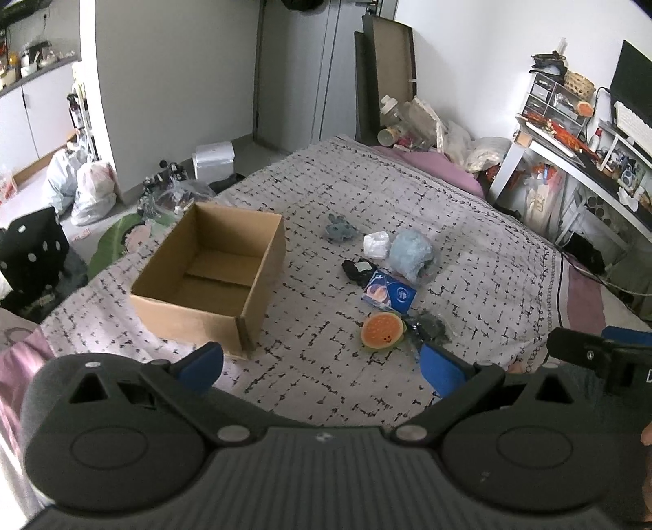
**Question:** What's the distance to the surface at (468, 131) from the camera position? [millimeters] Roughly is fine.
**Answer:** 1017 millimetres, roughly.

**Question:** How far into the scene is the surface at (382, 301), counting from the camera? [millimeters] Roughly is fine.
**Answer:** It's roughly 423 millimetres from the lens.

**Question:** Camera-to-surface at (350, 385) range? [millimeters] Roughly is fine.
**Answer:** 353 millimetres.

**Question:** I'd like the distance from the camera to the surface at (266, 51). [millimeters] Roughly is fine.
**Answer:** About 1315 millimetres.

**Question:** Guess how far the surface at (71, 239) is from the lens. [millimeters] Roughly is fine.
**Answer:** Roughly 1029 millimetres from the viewpoint.

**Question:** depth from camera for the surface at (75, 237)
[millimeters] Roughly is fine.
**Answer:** About 1041 millimetres.

